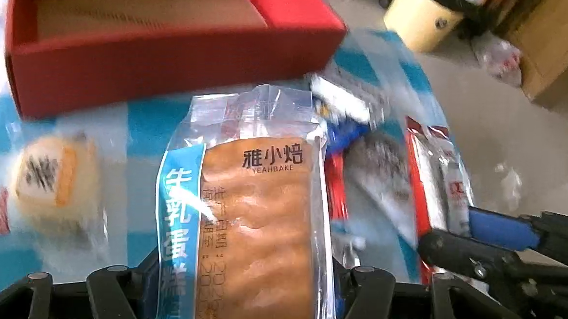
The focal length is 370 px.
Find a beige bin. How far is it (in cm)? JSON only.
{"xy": [416, 18], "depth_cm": 95.7}
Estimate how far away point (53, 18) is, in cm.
31.2
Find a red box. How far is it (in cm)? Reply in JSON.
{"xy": [121, 16], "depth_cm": 33.8}
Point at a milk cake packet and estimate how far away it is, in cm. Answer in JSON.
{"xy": [243, 205], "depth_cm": 12.9}
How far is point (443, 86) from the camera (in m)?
1.01
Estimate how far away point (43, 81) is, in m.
0.23
